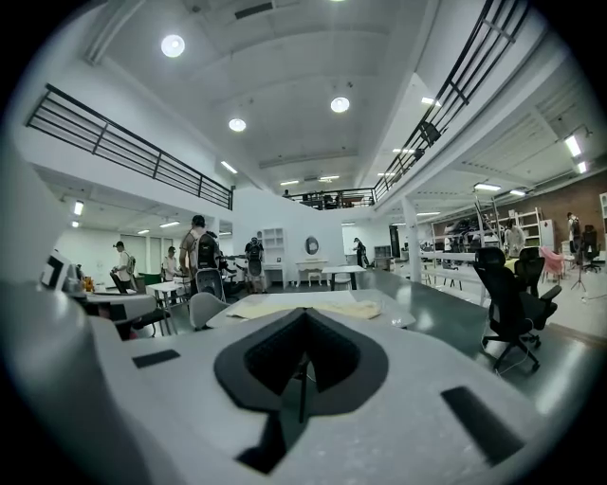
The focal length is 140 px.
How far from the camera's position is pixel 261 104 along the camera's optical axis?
3784mm

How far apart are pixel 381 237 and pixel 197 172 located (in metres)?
7.98

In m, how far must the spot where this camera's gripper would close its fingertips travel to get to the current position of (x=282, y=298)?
1.13

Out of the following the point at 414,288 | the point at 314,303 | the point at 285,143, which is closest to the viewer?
the point at 314,303

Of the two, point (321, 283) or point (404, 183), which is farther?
point (321, 283)

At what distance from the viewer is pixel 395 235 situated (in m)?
7.21

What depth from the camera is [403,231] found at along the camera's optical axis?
7.36 meters

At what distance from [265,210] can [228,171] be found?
4.51m

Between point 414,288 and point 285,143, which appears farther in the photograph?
point 285,143

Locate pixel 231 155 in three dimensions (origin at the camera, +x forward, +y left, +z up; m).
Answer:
(5.344, 3.134, 3.468)

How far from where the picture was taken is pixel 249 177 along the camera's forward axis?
678.2 cm

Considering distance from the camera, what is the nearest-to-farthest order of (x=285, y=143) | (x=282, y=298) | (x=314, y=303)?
(x=314, y=303) < (x=282, y=298) < (x=285, y=143)

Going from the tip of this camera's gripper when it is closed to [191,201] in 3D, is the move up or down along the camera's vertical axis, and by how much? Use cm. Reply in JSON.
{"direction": "up", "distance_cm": 104.0}

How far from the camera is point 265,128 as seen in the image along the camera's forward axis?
4947 millimetres

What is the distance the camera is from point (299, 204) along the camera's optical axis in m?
4.83

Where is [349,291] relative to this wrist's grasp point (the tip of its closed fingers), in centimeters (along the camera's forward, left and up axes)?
(106.5, -39.4, -42.4)

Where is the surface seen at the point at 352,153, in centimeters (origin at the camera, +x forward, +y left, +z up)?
(670.1, -247.4, 428.9)

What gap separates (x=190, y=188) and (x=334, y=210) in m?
5.32

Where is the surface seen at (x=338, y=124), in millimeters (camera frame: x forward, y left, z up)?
(4868, -1342, 4505)

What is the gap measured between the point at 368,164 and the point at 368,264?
480.5 centimetres

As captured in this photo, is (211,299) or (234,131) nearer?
(211,299)

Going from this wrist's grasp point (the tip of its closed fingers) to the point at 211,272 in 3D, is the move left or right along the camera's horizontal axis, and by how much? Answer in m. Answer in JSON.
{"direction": "left", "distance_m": 1.204}

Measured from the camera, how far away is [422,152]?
10.075ft

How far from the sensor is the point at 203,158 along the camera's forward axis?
4.02 metres

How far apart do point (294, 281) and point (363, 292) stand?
365.1 centimetres

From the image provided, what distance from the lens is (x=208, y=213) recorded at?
4.04 meters

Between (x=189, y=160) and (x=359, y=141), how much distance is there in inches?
273.21
